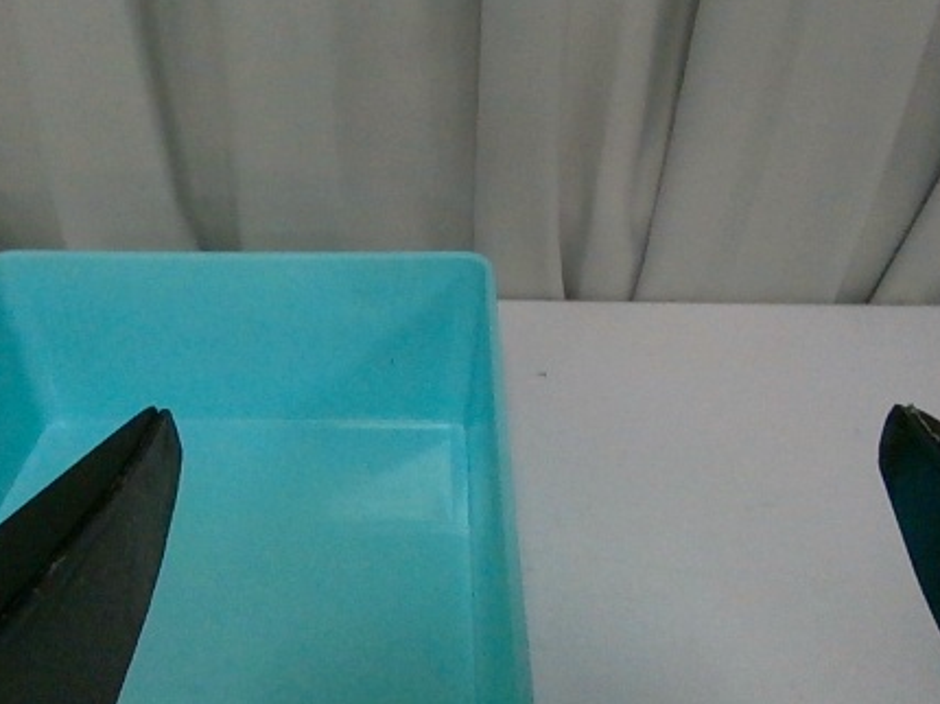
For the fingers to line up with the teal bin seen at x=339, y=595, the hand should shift 5.1 centimetres to the left.
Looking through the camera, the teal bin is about 37.0 centimetres away.
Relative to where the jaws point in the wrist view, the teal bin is 25.0 centimetres down.
